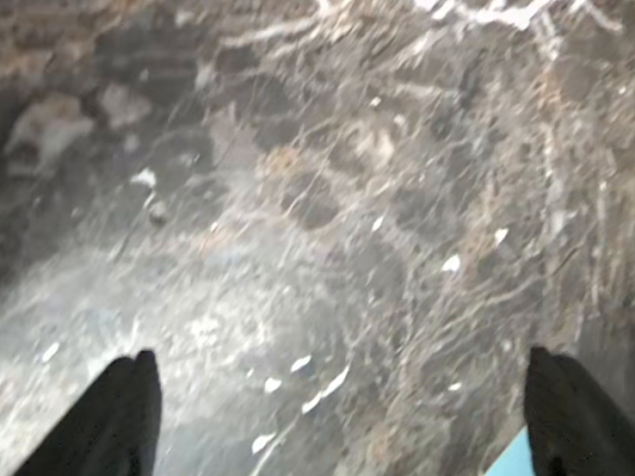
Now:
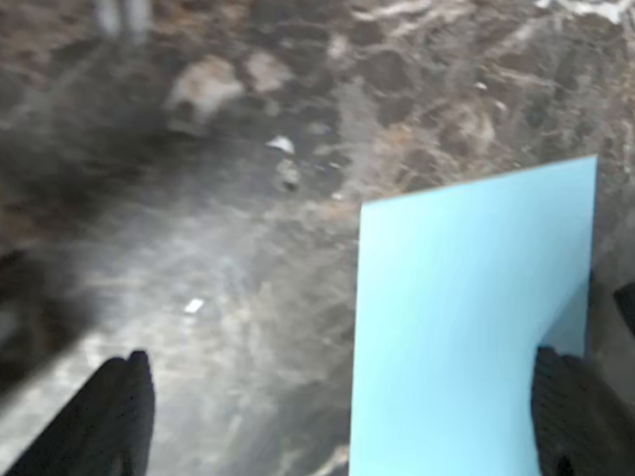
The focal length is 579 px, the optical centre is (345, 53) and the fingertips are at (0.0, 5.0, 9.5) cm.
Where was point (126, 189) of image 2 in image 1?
out of view
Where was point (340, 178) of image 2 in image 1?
[217, 208]
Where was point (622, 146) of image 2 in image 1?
[542, 150]
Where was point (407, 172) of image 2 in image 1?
[295, 195]
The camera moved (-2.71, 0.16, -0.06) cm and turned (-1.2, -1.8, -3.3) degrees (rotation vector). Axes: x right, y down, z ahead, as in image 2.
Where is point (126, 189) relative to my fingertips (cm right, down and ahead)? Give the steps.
Match in image 1: out of view, so can't triangulate
Depth ≈ 10.8 cm
Right of the camera = (x - centre x) × depth / focal length = (126 - 345) × 10.8 / 579 = -4.1 cm
Down from the camera = (y - centre y) × depth / focal length = (189 - 53) × 10.8 / 579 = 2.5 cm
Offset = (right, down, depth) - fingertips = (-4.1, 2.5, 10.8) - (0.0, 5.0, 9.5) = (-4.1, -2.5, 1.3) cm
Between the fingers? no
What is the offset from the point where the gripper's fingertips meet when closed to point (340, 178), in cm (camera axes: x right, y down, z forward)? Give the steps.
Match in image 1: (217, 208)
Lens distortion: small
With the camera's turn undone = (217, 208) rotated by (1.2, 1.8, 3.3) degrees = (228, 187)
Shift in x = 228 - 340 = -112 px
Pixels from centre = 228 - 345 = -117 px
Depth = (focal length × move right - pixels from centre × move ahead) / shift = (579 × (-2.71) - (-117) × (-0.06)) / (-112) = (-1569.09 - 7.02) / (-112) = -1576.11 / (-112) = 14.1 cm
Right of the camera = (x - centre x) × depth / focal length = (340 - 345) × 14.1 / 579 = -0.1 cm
Down from the camera = (y - centre y) × depth / focal length = (178 - 53) × 14.1 / 579 = 3.0 cm
Offset = (right, down, depth) - fingertips = (-0.1, 3.0, 14.1) - (0.0, 5.0, 9.5) = (-0.1, -2.0, 4.6) cm
Between the fingers? no
